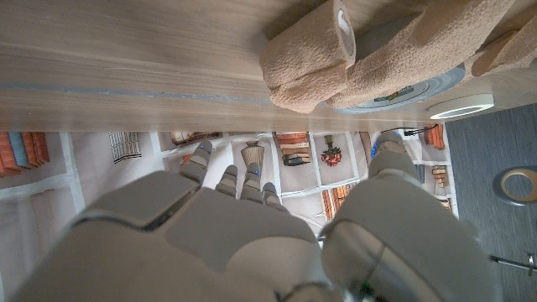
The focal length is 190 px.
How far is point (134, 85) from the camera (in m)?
0.253
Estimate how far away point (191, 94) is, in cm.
29.4
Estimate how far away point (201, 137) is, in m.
0.551
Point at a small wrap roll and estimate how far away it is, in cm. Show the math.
Location: (308, 54)
Endpoints: (290, 27), (336, 93)
Size in the image = √((336 - 290)² + (93 - 27)²) = 80 px
True size ≈ 6.4 cm
Depth = focal length × true size / size in the image = 190 × 6.4 / 80 = 15.2 cm
